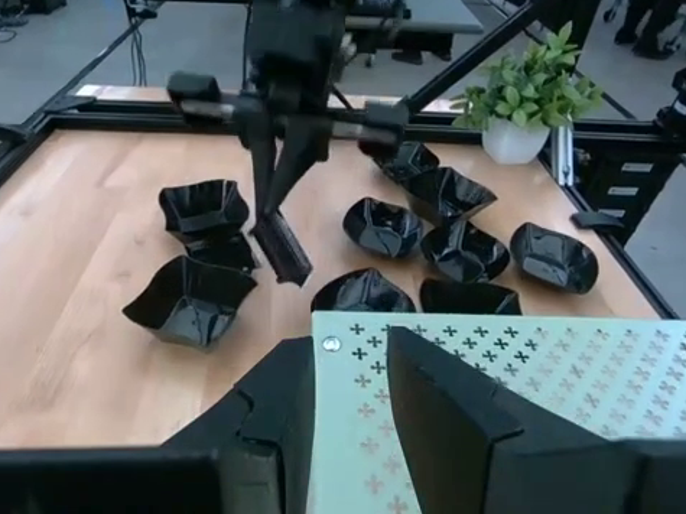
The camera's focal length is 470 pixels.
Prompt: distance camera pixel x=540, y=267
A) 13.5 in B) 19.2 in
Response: B

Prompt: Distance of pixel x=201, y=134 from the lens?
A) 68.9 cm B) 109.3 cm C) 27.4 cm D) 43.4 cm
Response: A

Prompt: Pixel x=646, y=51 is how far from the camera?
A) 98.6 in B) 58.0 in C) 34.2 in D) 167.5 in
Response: D

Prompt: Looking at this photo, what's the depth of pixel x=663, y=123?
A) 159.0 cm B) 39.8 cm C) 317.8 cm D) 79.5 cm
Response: D

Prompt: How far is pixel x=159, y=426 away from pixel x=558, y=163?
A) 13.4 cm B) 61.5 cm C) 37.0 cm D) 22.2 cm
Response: B

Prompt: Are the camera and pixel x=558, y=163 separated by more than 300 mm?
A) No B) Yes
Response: B

